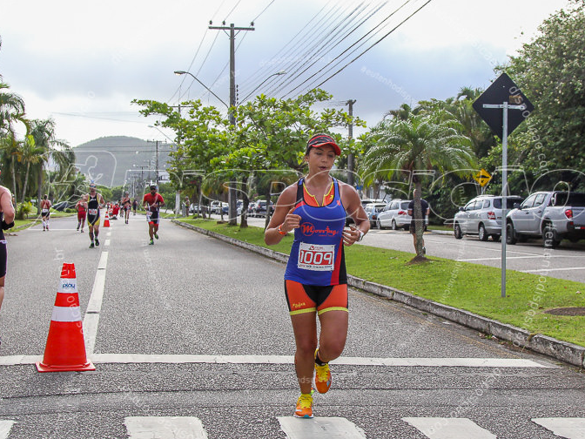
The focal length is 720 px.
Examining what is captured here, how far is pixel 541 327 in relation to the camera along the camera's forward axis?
804 cm

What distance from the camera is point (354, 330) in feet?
27.5

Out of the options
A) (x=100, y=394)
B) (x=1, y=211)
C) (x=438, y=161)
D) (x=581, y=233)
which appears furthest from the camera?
(x=581, y=233)

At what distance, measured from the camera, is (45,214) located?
34.6 meters

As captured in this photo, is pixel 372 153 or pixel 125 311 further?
pixel 372 153

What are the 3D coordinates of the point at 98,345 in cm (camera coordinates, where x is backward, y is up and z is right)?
(-710, -123, -189)

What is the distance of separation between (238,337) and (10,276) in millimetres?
7098

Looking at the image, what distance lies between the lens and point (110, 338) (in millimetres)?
7471

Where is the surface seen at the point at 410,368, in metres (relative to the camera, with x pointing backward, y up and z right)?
(-6.50, -1.34, 1.06)

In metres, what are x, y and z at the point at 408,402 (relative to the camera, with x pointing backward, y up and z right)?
(-5.31, -1.35, 0.86)

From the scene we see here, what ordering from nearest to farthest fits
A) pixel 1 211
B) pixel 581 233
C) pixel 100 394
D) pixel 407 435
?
pixel 407 435, pixel 100 394, pixel 1 211, pixel 581 233

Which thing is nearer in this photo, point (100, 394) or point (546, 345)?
point (100, 394)

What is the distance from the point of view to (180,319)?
8.77 meters

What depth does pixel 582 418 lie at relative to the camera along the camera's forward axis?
5.03m

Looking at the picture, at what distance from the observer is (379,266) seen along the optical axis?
15.1 meters

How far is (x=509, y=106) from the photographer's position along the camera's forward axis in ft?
32.8

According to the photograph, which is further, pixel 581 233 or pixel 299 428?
pixel 581 233

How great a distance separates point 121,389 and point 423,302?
578cm

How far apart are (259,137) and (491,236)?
961 cm

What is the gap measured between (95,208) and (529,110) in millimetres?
13991

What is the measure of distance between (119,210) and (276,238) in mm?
69727

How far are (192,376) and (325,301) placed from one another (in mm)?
1750

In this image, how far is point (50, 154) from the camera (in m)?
59.4
